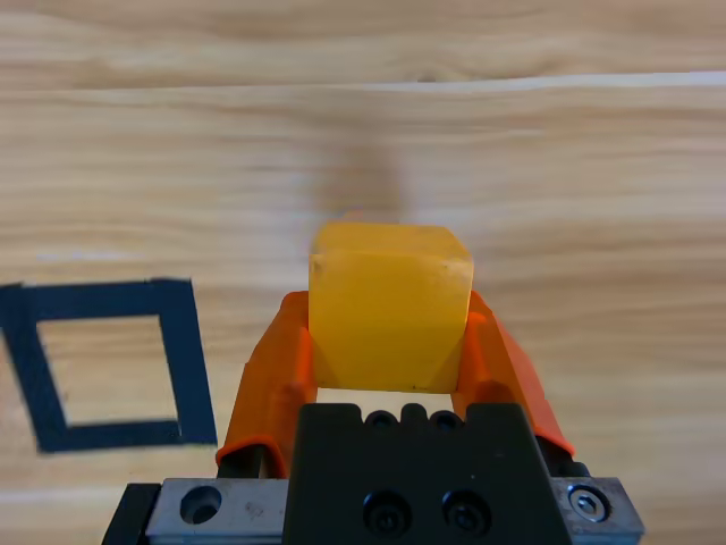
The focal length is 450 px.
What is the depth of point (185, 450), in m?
0.255
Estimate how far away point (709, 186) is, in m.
0.214
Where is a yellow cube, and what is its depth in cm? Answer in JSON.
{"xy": [389, 284], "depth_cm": 11.7}
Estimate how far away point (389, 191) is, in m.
0.208
